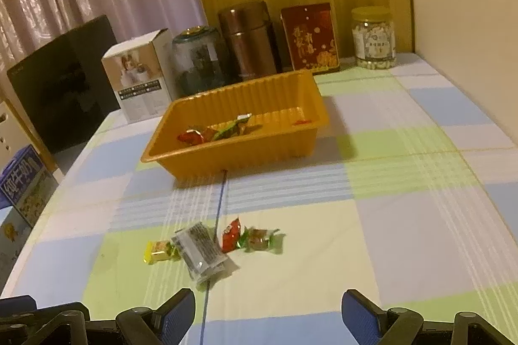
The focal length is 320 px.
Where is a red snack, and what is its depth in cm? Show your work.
Location: (230, 236)
Endpoints: (230, 251), (231, 221)
Size in pixels = sqrt((231 - 230)**2 + (251 - 221)**2) = 30 px
True size ~ 3.3 cm
Distance = focal length * true size / size in pixels = 320 * 3.3 / 30 = 35.2 cm
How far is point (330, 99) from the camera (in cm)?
55.9
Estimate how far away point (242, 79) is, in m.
0.658
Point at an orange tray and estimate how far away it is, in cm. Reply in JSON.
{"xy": [280, 99], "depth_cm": 54.9}
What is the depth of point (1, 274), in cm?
64.6
